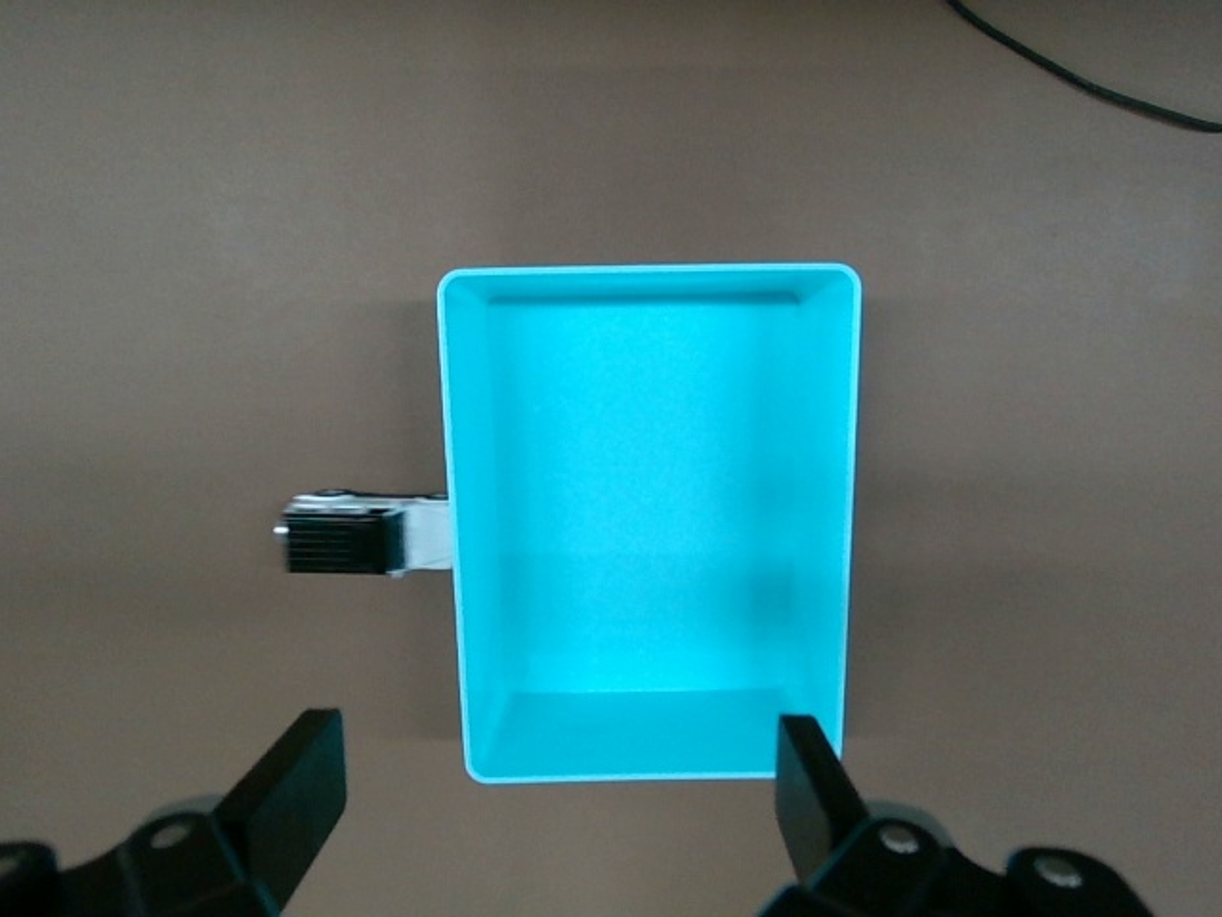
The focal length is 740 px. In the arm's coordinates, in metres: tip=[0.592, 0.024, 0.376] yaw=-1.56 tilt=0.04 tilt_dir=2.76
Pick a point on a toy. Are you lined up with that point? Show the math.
Toy: at (363, 535)
Going straight down, the gripper lands at: (602, 469)
Offset right in the picture ~ -0.151 m
Offset up in the picture ~ -0.031 m
Picture right, in the arm's axes = (cos(yaw), sin(yaw)) = (cos(-1.56), sin(-1.56)) = (0.011, -1.000)
Picture up, in the arm's axes = (-sin(yaw), cos(yaw)) = (1.000, 0.011)
Move = offset right * picture right + offset up * picture up = -0.151 * (0.011, -1.000) + (-0.031) * (1.000, 0.011) = (-0.033, 0.151) m
Target = tip + move = (0.592, 0.024) + (-0.033, 0.151) = (0.559, 0.175) m
Distance to move = sqrt((-0.033)**2 + 0.151**2) = 0.155 m
Lined up (within 0.02 m)? 0.155 >= 0.02, so no
